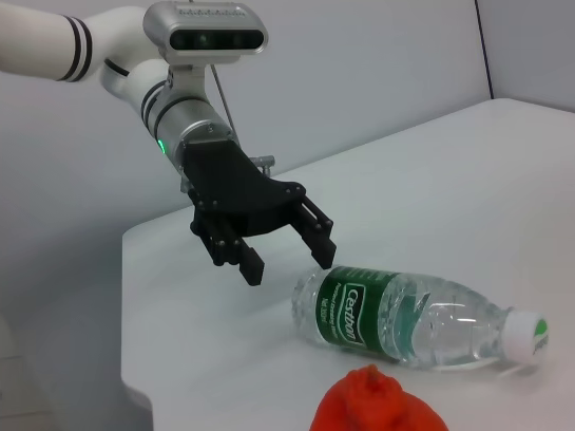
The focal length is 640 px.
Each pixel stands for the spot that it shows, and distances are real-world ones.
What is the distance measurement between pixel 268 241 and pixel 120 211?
0.917 ft

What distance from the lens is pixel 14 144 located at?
0.835 metres

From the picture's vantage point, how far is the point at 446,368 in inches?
17.07

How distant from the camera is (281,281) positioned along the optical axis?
62.7 centimetres

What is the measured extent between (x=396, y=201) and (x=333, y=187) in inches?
4.65

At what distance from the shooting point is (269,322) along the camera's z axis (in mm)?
560

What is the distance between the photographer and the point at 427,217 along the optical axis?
0.669m

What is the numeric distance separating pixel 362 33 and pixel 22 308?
0.626 meters

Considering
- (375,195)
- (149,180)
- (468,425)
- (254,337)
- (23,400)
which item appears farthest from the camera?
(23,400)

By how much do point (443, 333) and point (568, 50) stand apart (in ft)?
1.749

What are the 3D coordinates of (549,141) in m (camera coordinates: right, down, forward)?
(0.310, -0.088, 0.767)

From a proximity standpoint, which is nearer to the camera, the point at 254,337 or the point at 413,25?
the point at 254,337

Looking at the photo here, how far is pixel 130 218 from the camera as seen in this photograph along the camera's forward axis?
2.982 ft

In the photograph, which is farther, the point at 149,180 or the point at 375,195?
the point at 149,180

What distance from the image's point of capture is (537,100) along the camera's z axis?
899mm

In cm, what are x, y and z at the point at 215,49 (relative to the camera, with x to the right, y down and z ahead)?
(-5.5, -12.8, 49.2)

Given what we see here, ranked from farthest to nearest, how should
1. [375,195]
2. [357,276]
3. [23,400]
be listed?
1. [23,400]
2. [375,195]
3. [357,276]

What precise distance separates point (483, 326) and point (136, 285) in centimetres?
42.5

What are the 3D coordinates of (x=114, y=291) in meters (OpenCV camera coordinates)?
(-0.254, 0.111, 0.937)

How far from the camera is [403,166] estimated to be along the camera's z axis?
0.829 metres

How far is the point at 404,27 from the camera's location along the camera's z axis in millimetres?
932

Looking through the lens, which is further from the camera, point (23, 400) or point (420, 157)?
point (23, 400)

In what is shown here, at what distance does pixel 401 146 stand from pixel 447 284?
1.628ft
